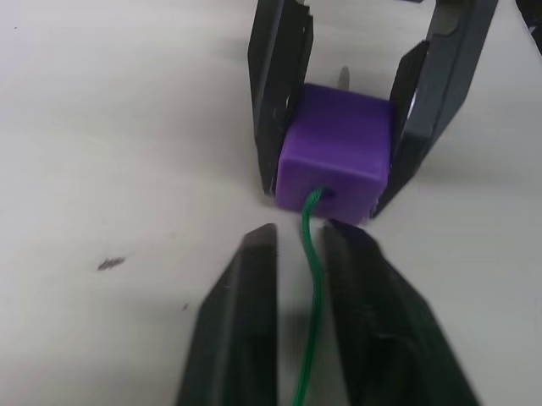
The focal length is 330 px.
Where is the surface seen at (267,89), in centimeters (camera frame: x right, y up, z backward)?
(-0.1, 3.1, -9.0)

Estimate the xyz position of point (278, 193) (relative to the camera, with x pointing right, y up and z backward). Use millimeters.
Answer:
(2, 3, -100)

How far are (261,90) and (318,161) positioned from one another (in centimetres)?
2.5

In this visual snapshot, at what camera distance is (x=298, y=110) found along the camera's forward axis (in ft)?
0.310

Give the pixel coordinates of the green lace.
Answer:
(317,286)

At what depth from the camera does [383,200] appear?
0.098 metres

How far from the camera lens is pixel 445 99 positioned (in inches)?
3.28

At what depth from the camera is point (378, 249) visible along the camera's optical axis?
0.253 feet

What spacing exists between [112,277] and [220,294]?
0.043 m

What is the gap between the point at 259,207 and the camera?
0.343ft

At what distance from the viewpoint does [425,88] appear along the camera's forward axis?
0.083 metres

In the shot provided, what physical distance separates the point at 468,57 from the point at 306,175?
4.9 centimetres

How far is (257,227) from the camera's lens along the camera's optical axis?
0.102 m

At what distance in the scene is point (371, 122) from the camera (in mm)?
93
